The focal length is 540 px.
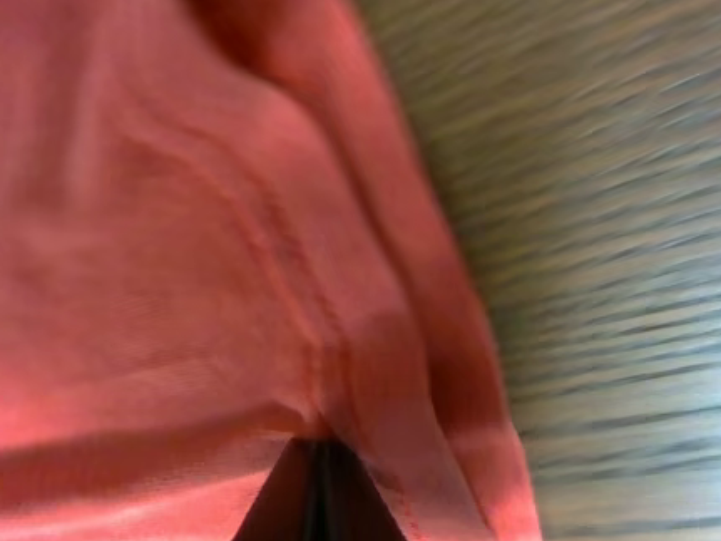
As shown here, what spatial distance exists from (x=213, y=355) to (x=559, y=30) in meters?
0.08

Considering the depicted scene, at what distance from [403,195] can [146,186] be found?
0.152 ft

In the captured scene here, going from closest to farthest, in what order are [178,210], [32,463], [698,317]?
[698,317] → [178,210] → [32,463]

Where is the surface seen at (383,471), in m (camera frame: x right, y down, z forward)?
(0.004, 0.037, 0.100)

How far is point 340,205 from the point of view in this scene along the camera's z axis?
8.7 cm

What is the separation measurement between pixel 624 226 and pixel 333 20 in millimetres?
49

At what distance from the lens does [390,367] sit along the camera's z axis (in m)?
0.09

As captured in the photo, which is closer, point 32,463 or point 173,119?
point 173,119

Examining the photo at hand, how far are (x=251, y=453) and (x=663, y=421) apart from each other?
7.2 cm

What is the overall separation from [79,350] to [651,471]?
0.11m

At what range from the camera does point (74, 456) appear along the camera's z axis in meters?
0.12

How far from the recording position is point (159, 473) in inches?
4.50

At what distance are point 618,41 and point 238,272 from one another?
6.6cm

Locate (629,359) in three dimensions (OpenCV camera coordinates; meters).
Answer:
(0.037, 0.012, 0.078)

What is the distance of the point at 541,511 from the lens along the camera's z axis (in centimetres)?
9.4

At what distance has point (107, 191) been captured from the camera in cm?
9.7

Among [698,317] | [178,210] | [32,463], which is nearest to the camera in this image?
[698,317]

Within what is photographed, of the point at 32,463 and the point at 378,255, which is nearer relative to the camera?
the point at 378,255

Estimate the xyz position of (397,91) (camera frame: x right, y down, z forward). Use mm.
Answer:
(5, -26, 78)

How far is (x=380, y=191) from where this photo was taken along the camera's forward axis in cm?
8.4

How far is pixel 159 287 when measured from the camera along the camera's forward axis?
0.10 m

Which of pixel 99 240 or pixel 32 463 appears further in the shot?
pixel 32 463

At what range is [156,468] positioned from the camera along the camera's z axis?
0.11 m
